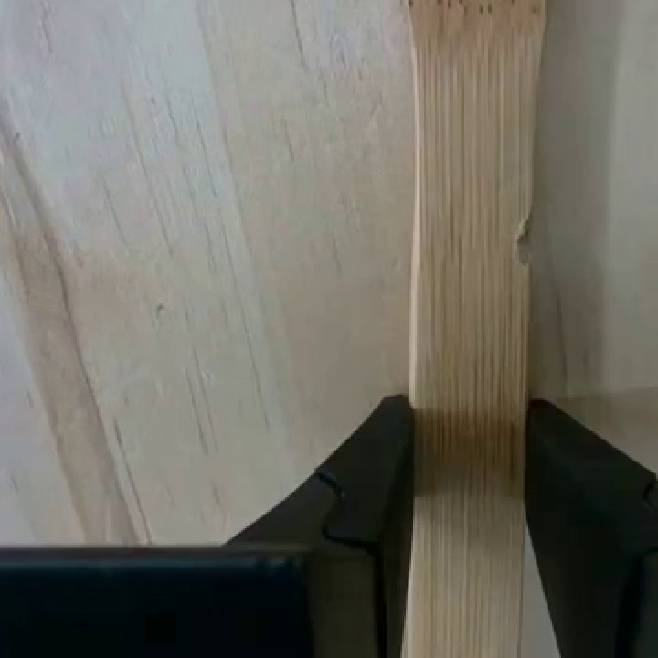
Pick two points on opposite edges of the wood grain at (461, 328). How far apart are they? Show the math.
Physical span ≈ 1.9 cm
Edges: (413, 328), (528, 329)
Apparent span = √((528 - 413)² + (329 - 328)²) = 115 px
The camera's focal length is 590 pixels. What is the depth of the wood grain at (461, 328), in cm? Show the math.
Depth = focal length × physical span / apparent span = 590 × 1.9 / 115 = 9.7 cm
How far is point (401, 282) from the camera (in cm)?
10.3
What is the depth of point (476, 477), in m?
0.097
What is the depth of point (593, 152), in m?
0.096
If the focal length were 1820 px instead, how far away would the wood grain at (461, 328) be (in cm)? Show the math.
Depth = focal length × physical span / apparent span = 1820 × 1.9 / 115 = 30.1 cm
